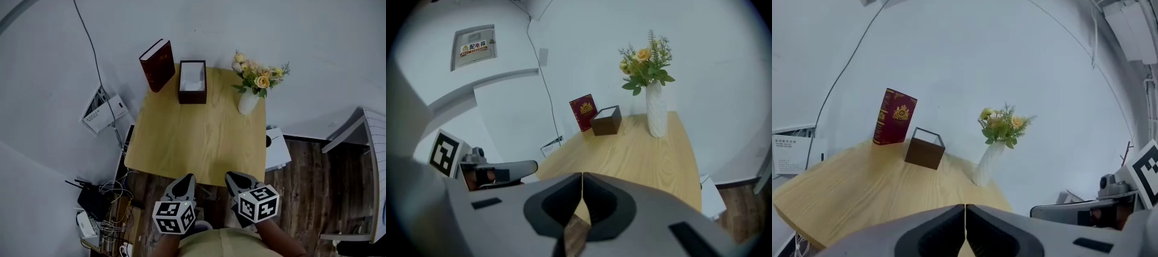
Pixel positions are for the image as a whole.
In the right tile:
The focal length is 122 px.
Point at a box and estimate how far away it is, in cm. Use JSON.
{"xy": [925, 150], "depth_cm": 42.0}
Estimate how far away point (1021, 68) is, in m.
0.625
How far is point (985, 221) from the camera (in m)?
0.077
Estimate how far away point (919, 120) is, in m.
0.630
